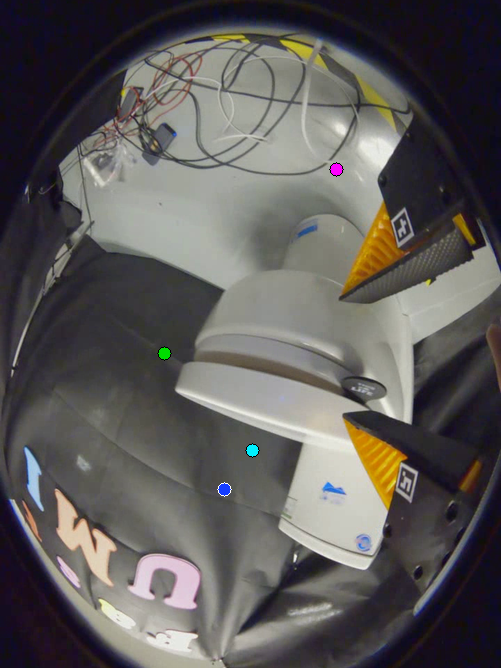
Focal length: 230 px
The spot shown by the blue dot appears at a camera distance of 0.62 m.
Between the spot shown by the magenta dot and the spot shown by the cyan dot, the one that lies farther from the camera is the spot shown by the cyan dot.
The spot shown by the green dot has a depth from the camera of 0.67 m.
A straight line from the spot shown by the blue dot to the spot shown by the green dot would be 0.49 m long.
